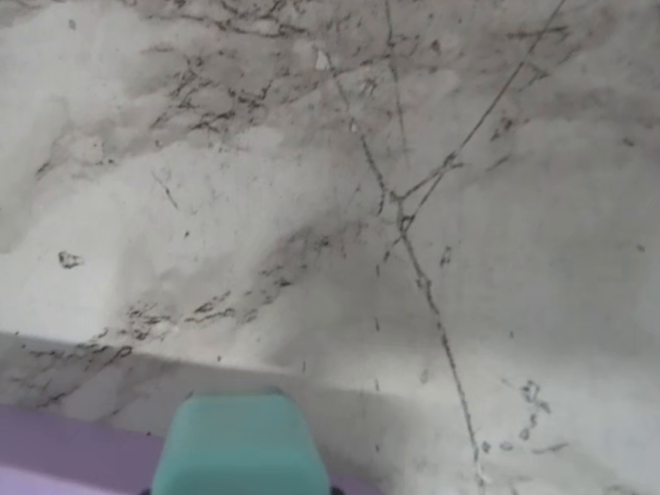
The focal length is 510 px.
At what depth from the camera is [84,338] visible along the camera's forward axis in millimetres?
146

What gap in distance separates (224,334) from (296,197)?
4.2 cm

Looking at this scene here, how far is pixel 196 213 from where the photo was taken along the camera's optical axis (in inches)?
5.59

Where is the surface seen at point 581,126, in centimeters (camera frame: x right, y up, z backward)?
(5.9, 2.7, -13.4)

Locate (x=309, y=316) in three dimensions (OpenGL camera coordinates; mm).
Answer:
(-7, -18, -141)

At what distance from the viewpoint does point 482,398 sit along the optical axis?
0.14 metres

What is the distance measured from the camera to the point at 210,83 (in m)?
0.14

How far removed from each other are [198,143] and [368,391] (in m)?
0.08

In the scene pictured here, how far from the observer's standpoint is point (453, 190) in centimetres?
13.7

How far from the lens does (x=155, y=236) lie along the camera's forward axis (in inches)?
5.64

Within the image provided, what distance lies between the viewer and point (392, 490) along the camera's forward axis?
0.14m

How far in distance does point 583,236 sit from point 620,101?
0.101 ft

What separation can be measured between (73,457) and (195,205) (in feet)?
0.24

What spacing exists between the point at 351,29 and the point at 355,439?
103mm

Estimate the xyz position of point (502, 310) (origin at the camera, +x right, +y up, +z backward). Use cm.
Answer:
(4.2, -1.5, -13.7)

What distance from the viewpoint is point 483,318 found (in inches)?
5.41

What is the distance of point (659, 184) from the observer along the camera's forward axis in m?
0.13

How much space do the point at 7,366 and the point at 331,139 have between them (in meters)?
0.12
